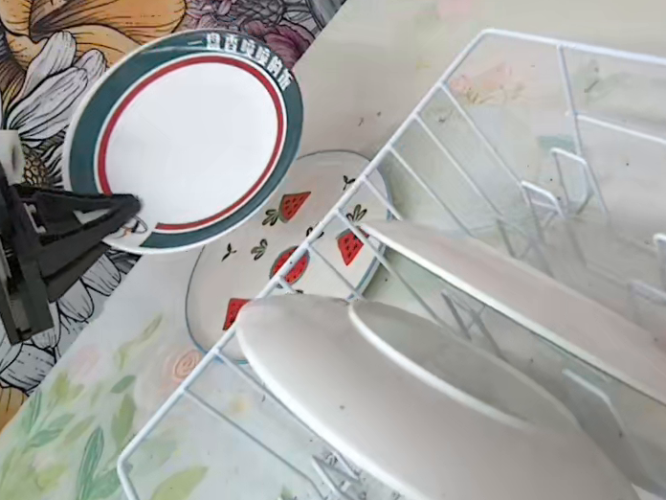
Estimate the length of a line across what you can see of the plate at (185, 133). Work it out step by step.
Physical size ≈ 15.4 cm
Opposite edges: (124, 57), (247, 218)
Size in pixels = √((247 − 124)² + (218 − 57)²) = 203 px
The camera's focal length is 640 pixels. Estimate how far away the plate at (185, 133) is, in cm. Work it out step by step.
Distance = focal length × physical size / size in pixels = 640 × 15.4 / 203 = 48.6 cm
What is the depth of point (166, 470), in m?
0.488
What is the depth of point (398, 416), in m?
0.216
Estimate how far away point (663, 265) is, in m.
0.379
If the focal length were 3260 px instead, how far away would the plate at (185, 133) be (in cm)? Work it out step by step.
Distance = focal length × physical size / size in pixels = 3260 × 15.4 / 203 = 247.3 cm
